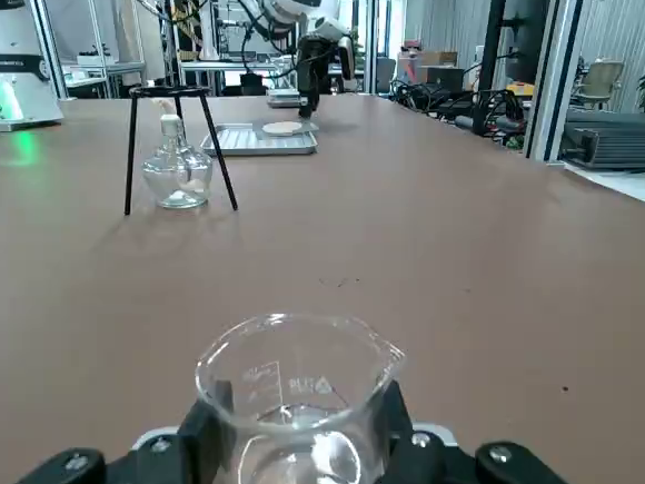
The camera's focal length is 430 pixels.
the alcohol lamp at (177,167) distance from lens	46.4 cm
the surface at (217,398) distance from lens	13.6 cm
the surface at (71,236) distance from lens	41.0 cm
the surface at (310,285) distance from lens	32.6 cm
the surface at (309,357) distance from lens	17.5 cm
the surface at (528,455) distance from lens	9.8 cm
